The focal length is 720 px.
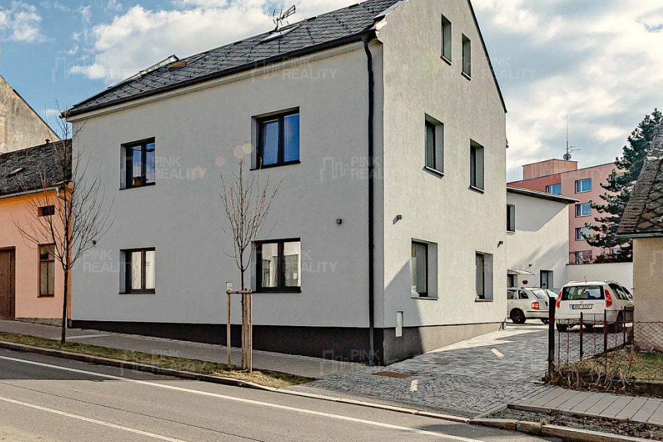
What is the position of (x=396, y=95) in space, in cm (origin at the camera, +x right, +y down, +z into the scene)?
(151, -299, 1711)

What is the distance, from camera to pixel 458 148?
21545 millimetres

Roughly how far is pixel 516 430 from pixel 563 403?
66.3 inches

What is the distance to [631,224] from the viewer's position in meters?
18.6

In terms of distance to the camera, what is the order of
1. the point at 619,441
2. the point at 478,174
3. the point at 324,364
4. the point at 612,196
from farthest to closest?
the point at 612,196 > the point at 478,174 > the point at 324,364 > the point at 619,441

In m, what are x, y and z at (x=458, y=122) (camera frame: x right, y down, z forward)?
(3.65, -2.92, 21.56)

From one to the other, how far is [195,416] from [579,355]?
9.66m

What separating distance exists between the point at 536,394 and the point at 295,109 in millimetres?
8312

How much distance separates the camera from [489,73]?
80.7 feet

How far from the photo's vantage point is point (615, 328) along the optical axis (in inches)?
758

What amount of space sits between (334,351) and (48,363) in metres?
6.17

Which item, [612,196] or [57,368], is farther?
[612,196]

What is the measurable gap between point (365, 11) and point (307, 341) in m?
8.95

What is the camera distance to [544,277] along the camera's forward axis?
44.6m

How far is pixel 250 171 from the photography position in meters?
17.7

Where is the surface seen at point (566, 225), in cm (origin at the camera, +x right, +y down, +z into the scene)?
(1415, 13, 4659)

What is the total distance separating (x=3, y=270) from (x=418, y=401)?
16.8 meters

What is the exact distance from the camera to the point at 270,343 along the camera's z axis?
17.2 m

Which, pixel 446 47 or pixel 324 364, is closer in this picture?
pixel 324 364

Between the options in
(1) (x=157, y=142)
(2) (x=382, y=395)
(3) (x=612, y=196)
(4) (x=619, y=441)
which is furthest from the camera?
(3) (x=612, y=196)

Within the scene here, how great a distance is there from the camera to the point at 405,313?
55.7 feet

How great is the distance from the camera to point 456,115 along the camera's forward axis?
21423 mm

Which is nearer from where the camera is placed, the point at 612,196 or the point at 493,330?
the point at 493,330
